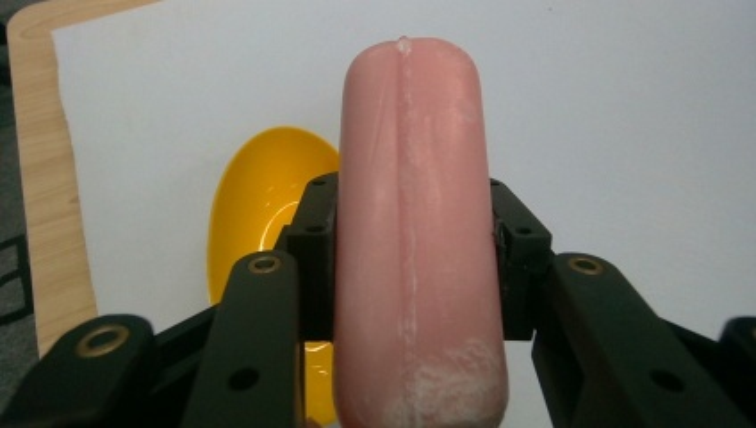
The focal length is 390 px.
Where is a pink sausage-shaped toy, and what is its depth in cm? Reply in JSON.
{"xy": [418, 345], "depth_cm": 6.9}
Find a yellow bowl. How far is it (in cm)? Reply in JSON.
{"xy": [287, 156], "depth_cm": 19.0}
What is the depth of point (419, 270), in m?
0.073
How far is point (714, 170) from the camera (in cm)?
24.8
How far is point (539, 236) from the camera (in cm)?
7.9
